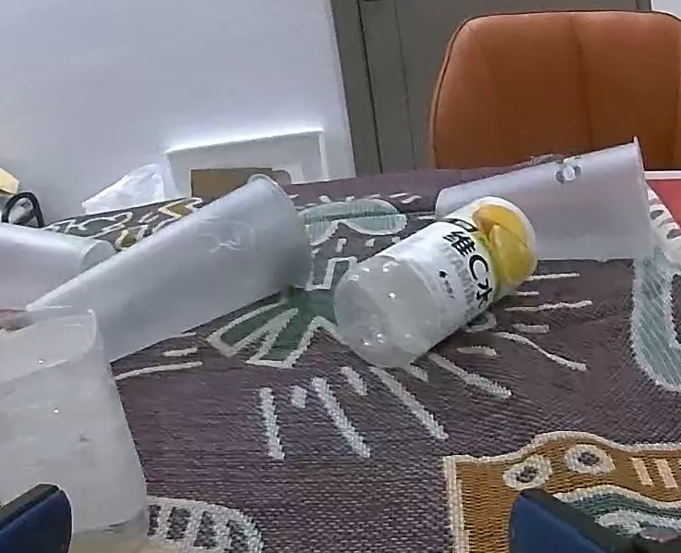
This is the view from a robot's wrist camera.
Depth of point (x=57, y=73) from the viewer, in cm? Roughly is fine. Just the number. 186
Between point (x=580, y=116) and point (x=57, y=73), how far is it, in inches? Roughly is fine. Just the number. 61
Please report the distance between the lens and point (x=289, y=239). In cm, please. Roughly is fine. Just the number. 45
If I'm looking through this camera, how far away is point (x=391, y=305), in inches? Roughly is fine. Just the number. 14
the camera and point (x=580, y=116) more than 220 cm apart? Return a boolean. false
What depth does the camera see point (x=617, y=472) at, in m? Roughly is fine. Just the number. 0.27
